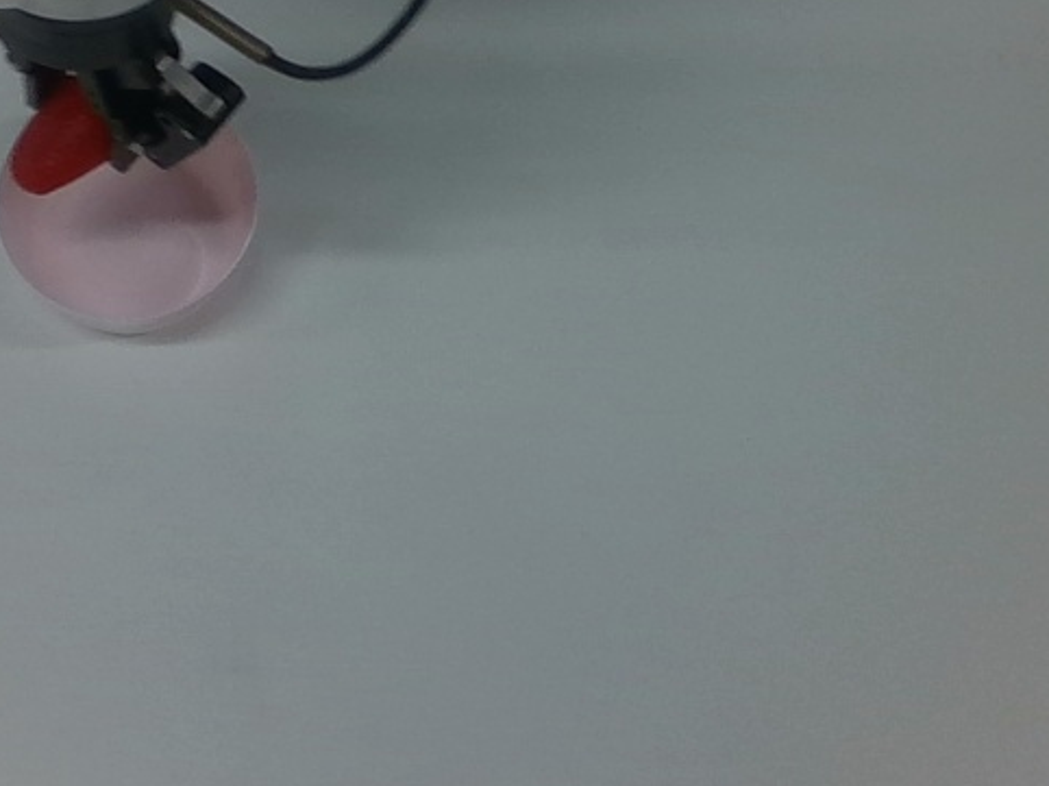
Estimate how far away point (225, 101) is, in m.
0.734
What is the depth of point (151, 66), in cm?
71.8
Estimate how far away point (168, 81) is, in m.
0.729
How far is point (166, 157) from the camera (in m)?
0.770
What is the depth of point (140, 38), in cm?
69.0
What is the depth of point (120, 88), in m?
0.745
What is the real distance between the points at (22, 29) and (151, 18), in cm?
4.5
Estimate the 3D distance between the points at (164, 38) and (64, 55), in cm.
4.3
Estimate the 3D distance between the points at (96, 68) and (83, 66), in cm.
0.6
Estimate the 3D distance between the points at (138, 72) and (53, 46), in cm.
4.6
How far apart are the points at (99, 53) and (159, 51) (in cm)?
3.4
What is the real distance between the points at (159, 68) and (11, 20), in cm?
7.0
